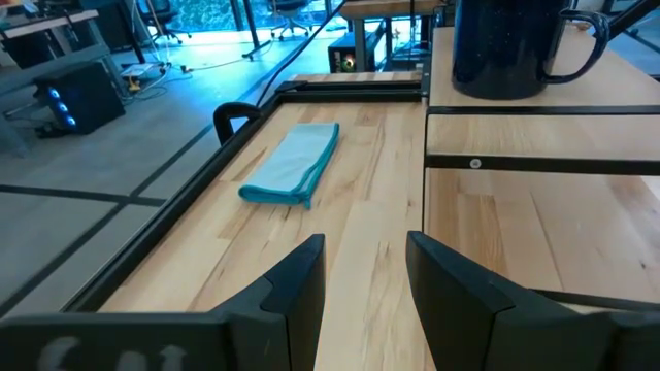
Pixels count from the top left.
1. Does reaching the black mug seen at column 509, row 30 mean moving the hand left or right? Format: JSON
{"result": "right"}
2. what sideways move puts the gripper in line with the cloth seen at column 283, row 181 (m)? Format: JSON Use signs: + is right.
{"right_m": -0.081}
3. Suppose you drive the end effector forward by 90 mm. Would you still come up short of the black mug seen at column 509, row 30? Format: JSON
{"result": true}
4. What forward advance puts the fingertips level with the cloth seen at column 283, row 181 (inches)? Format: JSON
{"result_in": 13.6}
